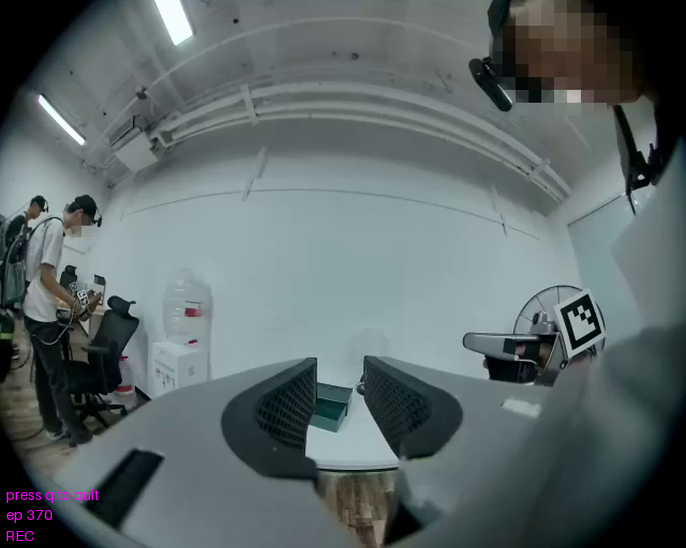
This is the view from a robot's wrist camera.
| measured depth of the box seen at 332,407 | 58.9 cm |
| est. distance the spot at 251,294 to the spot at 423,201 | 158.3 cm |
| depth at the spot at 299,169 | 138.7 cm |
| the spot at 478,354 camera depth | 92.1 cm |
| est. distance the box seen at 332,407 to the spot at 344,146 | 216.8 cm |
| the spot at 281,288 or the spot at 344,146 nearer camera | the spot at 281,288 |
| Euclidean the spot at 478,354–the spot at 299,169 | 221.0 cm |
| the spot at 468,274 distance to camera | 109.3 cm |
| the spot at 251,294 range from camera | 105.6 cm |
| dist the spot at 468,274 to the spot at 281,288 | 142.1 cm |
